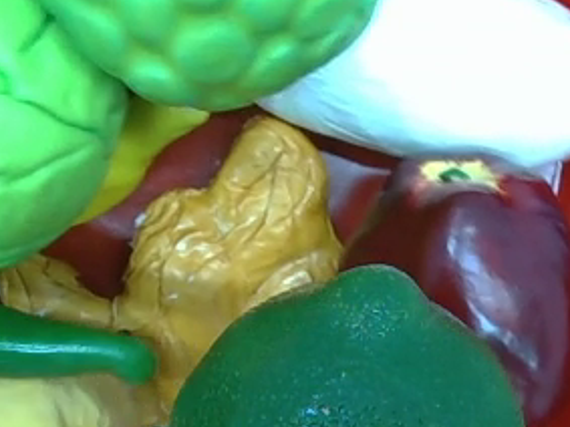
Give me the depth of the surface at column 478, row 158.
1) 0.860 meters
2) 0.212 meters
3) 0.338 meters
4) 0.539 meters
2) 0.212 meters
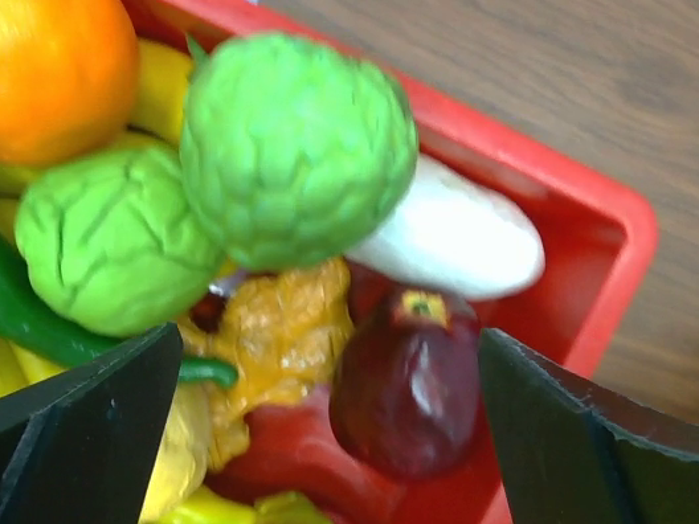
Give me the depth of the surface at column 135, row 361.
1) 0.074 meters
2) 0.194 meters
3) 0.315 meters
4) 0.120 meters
4) 0.120 meters
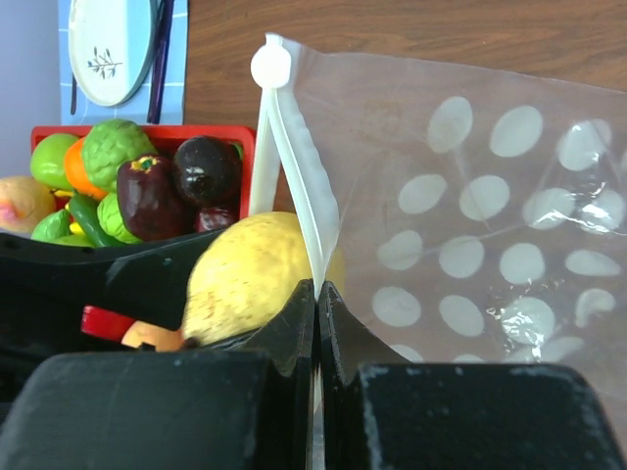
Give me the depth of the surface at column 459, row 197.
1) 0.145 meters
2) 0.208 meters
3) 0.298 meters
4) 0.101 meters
3) 0.298 meters
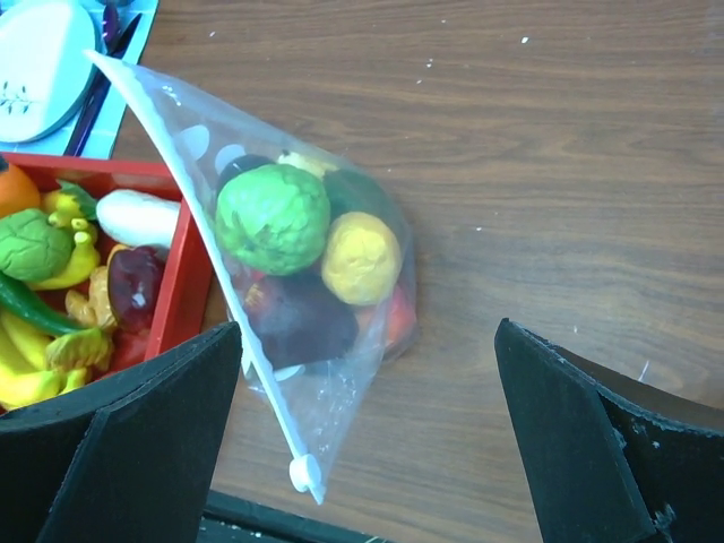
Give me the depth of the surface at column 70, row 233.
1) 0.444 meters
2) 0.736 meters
1) 0.444 meters
